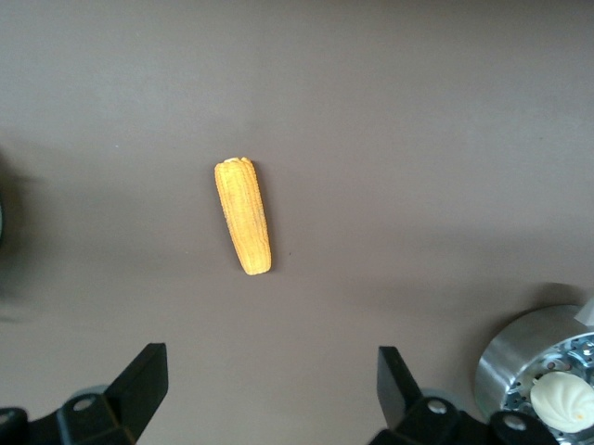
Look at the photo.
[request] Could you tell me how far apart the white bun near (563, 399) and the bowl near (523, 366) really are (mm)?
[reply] 113mm
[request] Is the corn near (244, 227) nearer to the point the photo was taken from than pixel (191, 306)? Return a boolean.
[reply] true
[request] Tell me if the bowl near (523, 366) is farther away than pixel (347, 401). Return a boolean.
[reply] false
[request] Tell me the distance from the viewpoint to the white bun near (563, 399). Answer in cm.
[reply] 47.8cm
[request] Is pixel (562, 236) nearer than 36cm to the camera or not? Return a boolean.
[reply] false
